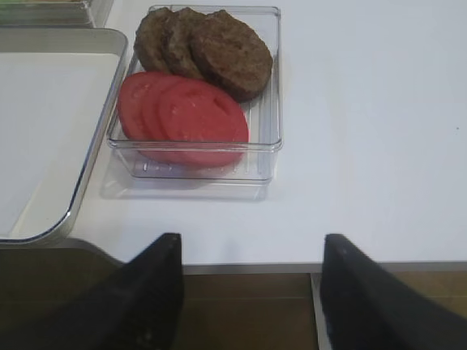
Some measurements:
Horizontally, the patty at pixel (x=233, y=59) is offset from the gripper to the left.
Ignoring sideways offset, the patty at pixel (x=233, y=59) is ahead of the fingertips along the gripper's pointing direction by 26.5 cm.
